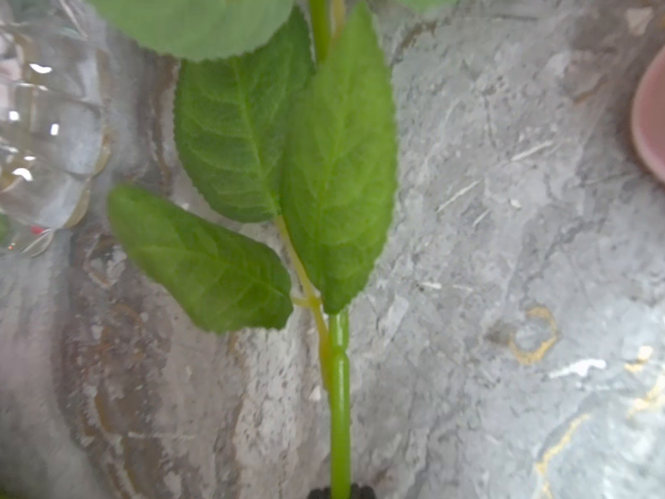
Query: If you measured straight from the spot at (656, 316) to the spot at (102, 342) with a ruler, what would you get? No need to be exact.
Result: The Euclidean distance from the spot at (656, 316) to the spot at (102, 342) measures 163 mm.
Query: Can you tell if the spot at (5, 176) is more than 300 mm away from the camera?
Result: No
Query: i need the depth for the spot at (590, 186)
No need to be exact.
Result: The z-distance from the camera to the spot at (590, 186) is 93 mm.
Query: What margin of depth does the spot at (102, 342) have over the spot at (370, 431)? No need to be exact.
Result: The spot at (102, 342) is farther from the camera than the spot at (370, 431) by 25 mm.
Query: How far is the spot at (500, 249) located from the spot at (5, 176)? No need to be exact.
Result: The direct distance between the spot at (500, 249) and the spot at (5, 176) works out to 141 mm.
Query: Given 46 mm, is the spot at (656, 316) nearer the camera than that?
Result: No
